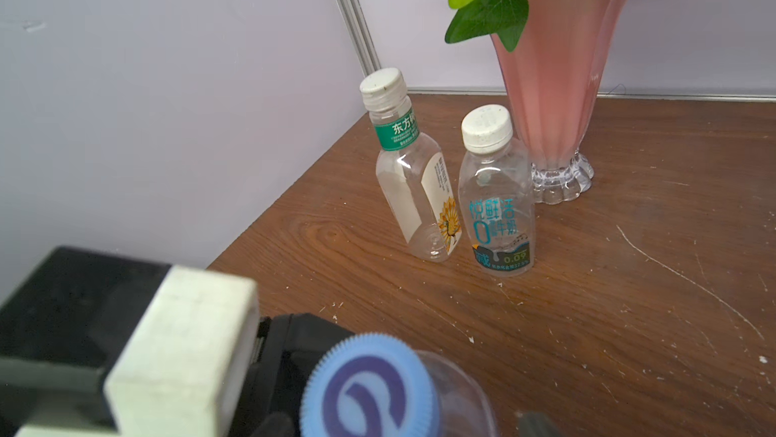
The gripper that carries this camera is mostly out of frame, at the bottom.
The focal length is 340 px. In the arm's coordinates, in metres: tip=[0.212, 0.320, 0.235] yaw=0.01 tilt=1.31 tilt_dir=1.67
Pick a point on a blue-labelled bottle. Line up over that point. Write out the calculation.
Blue-labelled bottle: at (396, 384)
Spot straight below the gripper: (393, 432)
Error right in the image ≈ 0.010 m
Error up in the image ≈ -0.002 m
Image right, in the arm's axes = (cos(yaw), sin(yaw)) = (cos(0.01), sin(0.01)) = (1.000, 0.010)
Image up, in the arm's axes = (-sin(yaw), cos(yaw)) = (-0.010, 1.000)
Move = error right * image right + error up * image up = 0.010 * (1.000, 0.010) + (-0.002) * (-0.010, 1.000) = (0.010, -0.002) m
Target = tip + move = (0.212, 0.320) + (0.010, -0.002) = (0.222, 0.318) m
Distance to move = sqrt(0.010^2 + (-0.002)^2) = 0.010 m
Already lined up (within 0.02 m)? 0.010 < 0.02, so yes
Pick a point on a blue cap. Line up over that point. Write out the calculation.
Blue cap: at (369, 405)
Spot straight below the gripper: (393, 432)
Error right in the image ≈ 0.004 m
Error up in the image ≈ -0.005 m, ignoring height (the point only appears above the landing spot because of the viewpoint)
Image right, in the arm's axes = (cos(yaw), sin(yaw)) = (cos(0.01), sin(0.01)) = (1.000, 0.010)
Image up, in the arm's axes = (-sin(yaw), cos(yaw)) = (-0.010, 1.000)
Move = error right * image right + error up * image up = 0.004 * (1.000, 0.010) + (-0.005) * (-0.010, 1.000) = (0.004, -0.005) m
Target = tip + move = (0.212, 0.320) + (0.004, -0.005) = (0.216, 0.315) m
Distance to move = sqrt(0.004^2 + (-0.005)^2) = 0.006 m
Already lined up (within 0.02 m)? 0.006 < 0.02, so yes
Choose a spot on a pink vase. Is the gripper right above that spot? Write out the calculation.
Pink vase: at (553, 65)
Spot straight below the gripper: (393, 432)
Error right in the image ≈ 0.136 m
Error up in the image ≈ 0.284 m
Image right, in the arm's axes = (cos(yaw), sin(yaw)) = (cos(0.01), sin(0.01)) = (1.000, 0.010)
Image up, in the arm's axes = (-sin(yaw), cos(yaw)) = (-0.010, 1.000)
Move = error right * image right + error up * image up = 0.136 * (1.000, 0.010) + 0.284 * (-0.010, 1.000) = (0.133, 0.285) m
Target = tip + move = (0.212, 0.320) + (0.133, 0.285) = (0.345, 0.605) m
Distance to move = sqrt(0.133^2 + 0.285^2) = 0.315 m
Lined up (within 0.02 m)? 0.315 >= 0.02, so no
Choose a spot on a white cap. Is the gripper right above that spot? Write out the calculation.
White cap: at (487, 124)
Spot straight below the gripper: (393, 432)
Error right in the image ≈ 0.066 m
Error up in the image ≈ 0.234 m
Image right, in the arm's axes = (cos(yaw), sin(yaw)) = (cos(0.01), sin(0.01)) = (1.000, 0.010)
Image up, in the arm's axes = (-sin(yaw), cos(yaw)) = (-0.010, 1.000)
Move = error right * image right + error up * image up = 0.066 * (1.000, 0.010) + 0.234 * (-0.010, 1.000) = (0.064, 0.235) m
Target = tip + move = (0.212, 0.320) + (0.064, 0.235) = (0.276, 0.555) m
Distance to move = sqrt(0.064^2 + 0.235^2) = 0.244 m
Lined up (within 0.02 m)? 0.244 >= 0.02, so no
